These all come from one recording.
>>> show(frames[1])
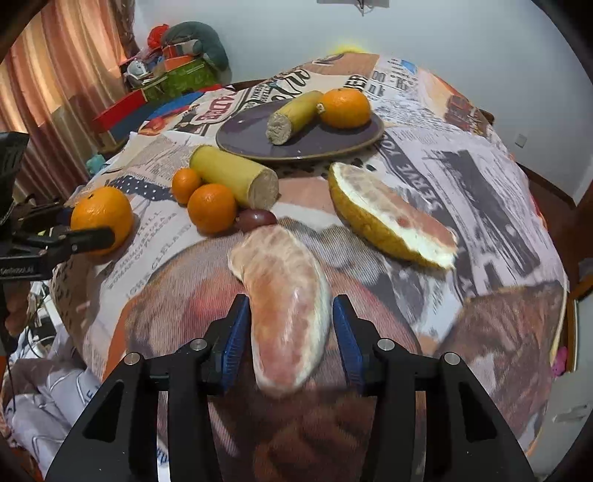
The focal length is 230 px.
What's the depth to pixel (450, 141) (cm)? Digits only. 22.3
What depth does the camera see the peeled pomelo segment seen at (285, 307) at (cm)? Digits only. 10.4
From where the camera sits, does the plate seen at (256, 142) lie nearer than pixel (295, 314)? no
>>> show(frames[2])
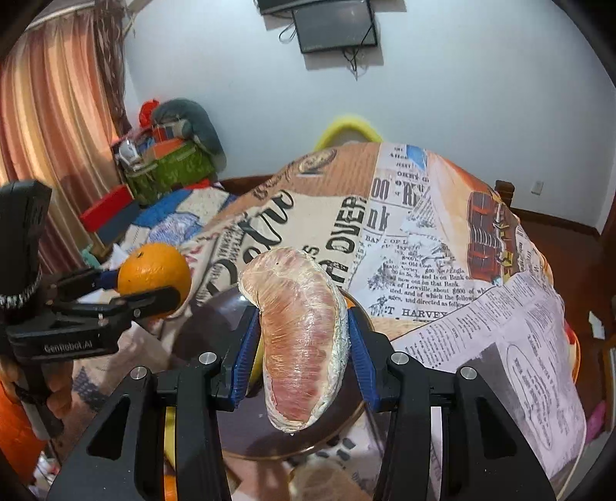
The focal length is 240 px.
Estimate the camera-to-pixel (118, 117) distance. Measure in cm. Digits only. 125.9
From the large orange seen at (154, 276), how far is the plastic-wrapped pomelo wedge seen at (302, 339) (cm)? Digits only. 12.1
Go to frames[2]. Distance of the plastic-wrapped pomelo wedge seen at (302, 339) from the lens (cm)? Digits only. 10.0
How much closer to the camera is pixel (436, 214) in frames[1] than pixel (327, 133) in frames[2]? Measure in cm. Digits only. 106.0
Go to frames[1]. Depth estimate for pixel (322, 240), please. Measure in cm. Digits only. 15.4
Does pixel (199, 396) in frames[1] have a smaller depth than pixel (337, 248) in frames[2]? yes
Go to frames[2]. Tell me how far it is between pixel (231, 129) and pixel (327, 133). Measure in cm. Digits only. 64.9
